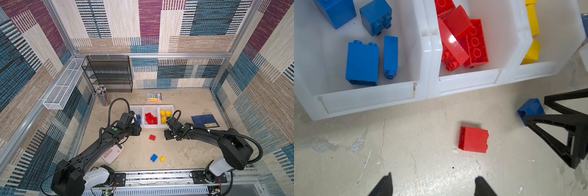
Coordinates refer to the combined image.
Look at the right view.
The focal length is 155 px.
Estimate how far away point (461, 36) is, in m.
0.22
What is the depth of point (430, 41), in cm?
14.8
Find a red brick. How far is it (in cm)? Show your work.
Location: (473, 139)
Edges: (459, 137), (487, 141)
Apparent span = sqrt((487 - 459)^2 + (141 - 137)^2) = 28 px
True span ≈ 4.2 cm
Distance from the camera = focal length * true span / apparent span = 155 * 4.2 / 28 = 23.2 cm
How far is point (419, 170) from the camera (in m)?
0.21
